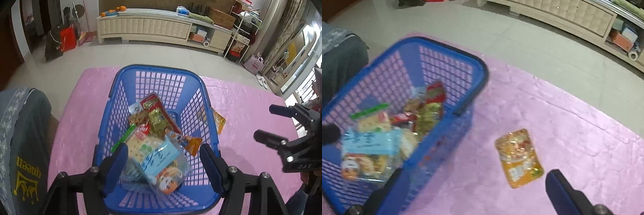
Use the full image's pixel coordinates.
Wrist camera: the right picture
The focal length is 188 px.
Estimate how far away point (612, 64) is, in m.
1.071
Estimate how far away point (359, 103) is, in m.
0.255
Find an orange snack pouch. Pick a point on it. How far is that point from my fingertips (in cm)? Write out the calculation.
Where the fingertips would meet: pixel (478, 171), depth ≈ 12.9 cm
Orange snack pouch: pixel (518, 157), depth ≈ 28.7 cm
Ahead = object depth − fingertip depth = 28.7 − 12.9 = 15.8 cm
Right of the fingertips ≈ 6.3 cm
Down from the fingertips ≈ 2.5 cm
Total distance = √(ahead² + right² + down²) = √(15.8² + 6.3² + 2.5²) = 17.2 cm
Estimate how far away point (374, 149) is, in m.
0.203
